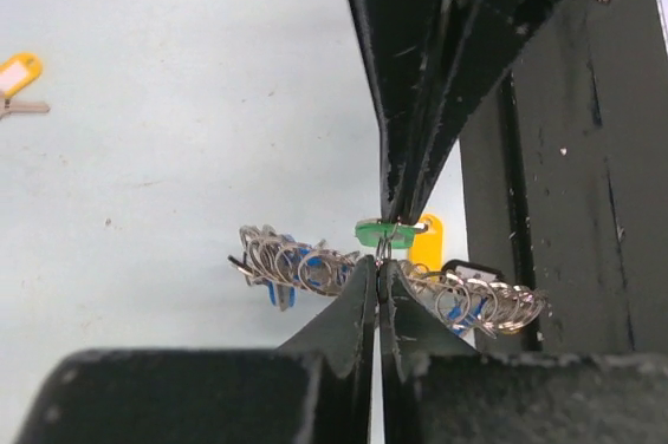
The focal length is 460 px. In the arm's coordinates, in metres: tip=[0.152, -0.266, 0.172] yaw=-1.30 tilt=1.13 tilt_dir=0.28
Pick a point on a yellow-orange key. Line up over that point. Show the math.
Yellow-orange key: pixel (17, 74)
Spot straight below the gripper: (383, 300)
Error right in the picture ~ -0.274 m
Error up in the picture ~ 0.165 m
Picture right, in the arm's axes = (cos(yaw), sin(yaw)) = (cos(-1.30), sin(-1.30)) = (0.267, -0.964)
Picture up, in the arm's axes = (-sin(yaw), cos(yaw)) = (0.964, 0.267)
Move = error right * picture right + error up * picture up = -0.274 * (0.267, -0.964) + 0.165 * (0.964, 0.267) = (0.086, 0.308) m
Target = tip + move = (0.152, -0.266) + (0.086, 0.308) = (0.238, 0.042) m
Distance to move = sqrt(0.086**2 + 0.308**2) = 0.320 m
Lined up before moving (within 0.02 m)? 0.320 >= 0.02, so no
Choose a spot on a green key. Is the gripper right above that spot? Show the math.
Green key: pixel (384, 234)
Spot straight below the gripper: (383, 300)
Error right in the picture ~ 0.002 m
Error up in the picture ~ 0.011 m
Picture right, in the arm's axes = (cos(yaw), sin(yaw)) = (cos(-1.30), sin(-1.30)) = (0.267, -0.964)
Picture up, in the arm's axes = (-sin(yaw), cos(yaw)) = (0.964, 0.267)
Move = error right * picture right + error up * picture up = 0.002 * (0.267, -0.964) + 0.011 * (0.964, 0.267) = (0.011, 0.001) m
Target = tip + move = (0.152, -0.266) + (0.011, 0.001) = (0.163, -0.265) m
Distance to move = sqrt(0.011**2 + 0.001**2) = 0.011 m
Lined up (within 0.02 m)? 0.011 < 0.02, so yes
